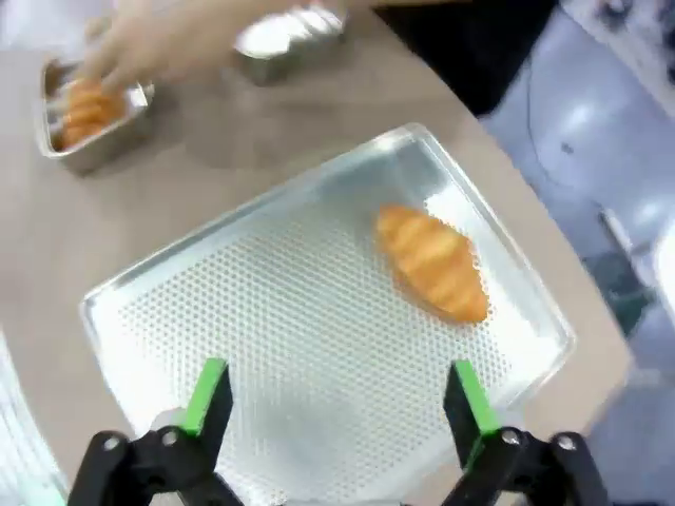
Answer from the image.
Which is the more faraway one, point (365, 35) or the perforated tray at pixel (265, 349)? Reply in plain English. My answer is point (365, 35).
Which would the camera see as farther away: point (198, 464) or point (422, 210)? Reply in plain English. Point (422, 210) is more distant.
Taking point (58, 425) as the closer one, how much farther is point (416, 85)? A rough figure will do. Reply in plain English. The gap is 184 mm.
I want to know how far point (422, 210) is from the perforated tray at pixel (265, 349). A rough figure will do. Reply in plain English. My estimate is 214 mm.
